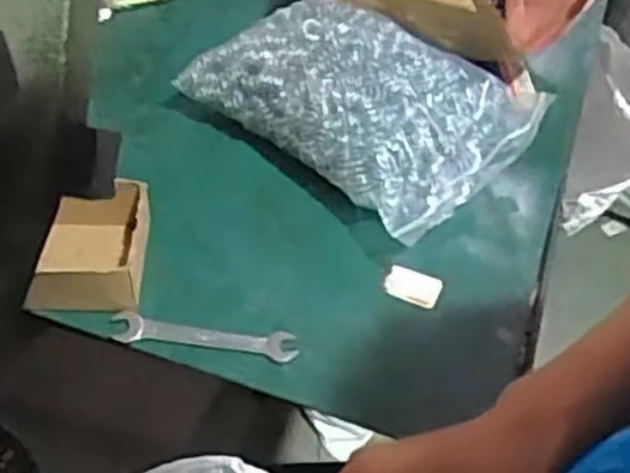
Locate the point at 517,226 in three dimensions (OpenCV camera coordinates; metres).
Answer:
(0.170, -0.009, 0.735)

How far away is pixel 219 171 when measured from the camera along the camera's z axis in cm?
74.2

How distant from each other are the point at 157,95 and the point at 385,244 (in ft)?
0.889

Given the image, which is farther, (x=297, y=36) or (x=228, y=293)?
(x=297, y=36)

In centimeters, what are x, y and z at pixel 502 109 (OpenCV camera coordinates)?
(15.9, -10.8, 74.4)

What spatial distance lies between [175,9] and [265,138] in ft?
0.749

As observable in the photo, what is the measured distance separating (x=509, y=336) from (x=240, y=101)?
294mm

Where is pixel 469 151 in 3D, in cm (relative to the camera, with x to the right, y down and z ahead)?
(12.9, -7.1, 72.8)

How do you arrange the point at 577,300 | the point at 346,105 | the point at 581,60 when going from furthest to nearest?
the point at 577,300
the point at 581,60
the point at 346,105

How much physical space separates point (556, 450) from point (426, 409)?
0.260m

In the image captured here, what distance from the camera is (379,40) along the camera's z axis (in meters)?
0.717

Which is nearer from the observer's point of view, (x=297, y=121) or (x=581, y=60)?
(x=297, y=121)

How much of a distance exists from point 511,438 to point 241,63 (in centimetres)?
45.1

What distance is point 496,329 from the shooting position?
655 mm

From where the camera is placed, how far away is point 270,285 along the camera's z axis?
0.661m

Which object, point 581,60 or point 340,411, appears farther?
point 581,60

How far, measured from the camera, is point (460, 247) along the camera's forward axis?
2.319ft

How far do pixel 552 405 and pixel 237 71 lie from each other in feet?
1.467

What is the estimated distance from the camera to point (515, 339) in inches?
25.61

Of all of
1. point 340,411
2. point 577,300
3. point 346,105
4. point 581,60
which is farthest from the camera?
point 577,300

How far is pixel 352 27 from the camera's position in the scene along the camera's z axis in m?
0.722

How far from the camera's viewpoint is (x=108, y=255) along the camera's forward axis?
0.682 metres

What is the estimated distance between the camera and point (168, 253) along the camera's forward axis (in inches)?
26.19
